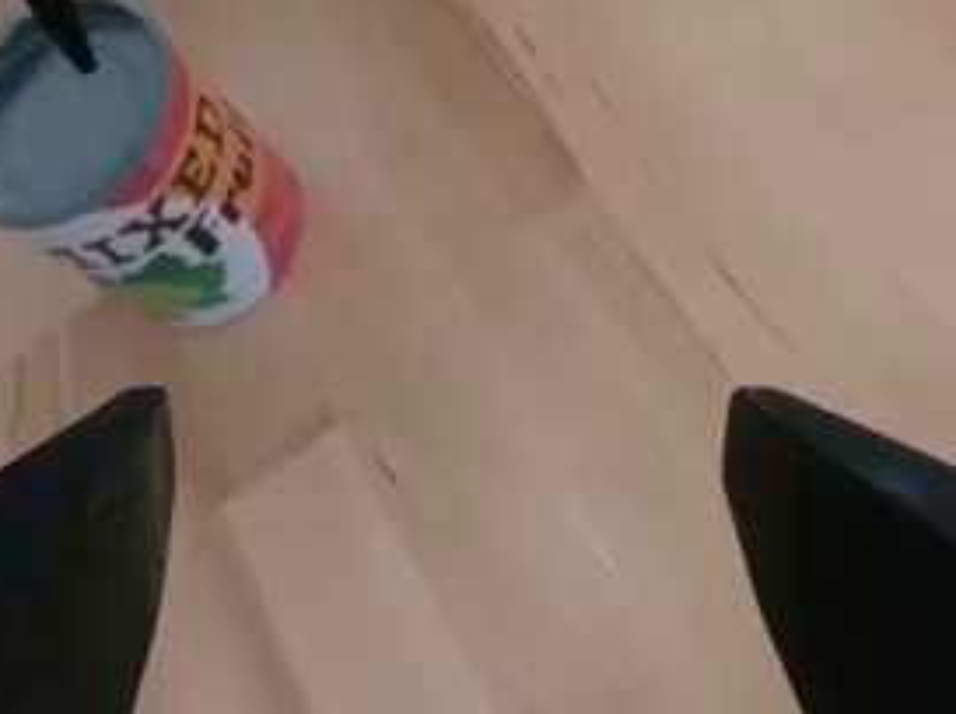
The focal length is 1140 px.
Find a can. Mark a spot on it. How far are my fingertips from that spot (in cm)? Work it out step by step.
Where the fingertips would meet: at (469, 431), depth ≈ 10.9 cm
Can: at (106, 162), depth ≈ 26.6 cm
Ahead = object depth - fingertip depth = 26.6 - 10.9 = 15.7 cm
Right of the fingertips ≈ -6.9 cm
Down from the fingertips ≈ -3.6 cm
Total distance = √(ahead² + right² + down²) = √(15.7² + (-6.9)² + (-3.6)²) = 17.5 cm
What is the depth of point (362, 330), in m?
0.316
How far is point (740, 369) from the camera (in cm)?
27.9
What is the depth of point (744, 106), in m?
0.303
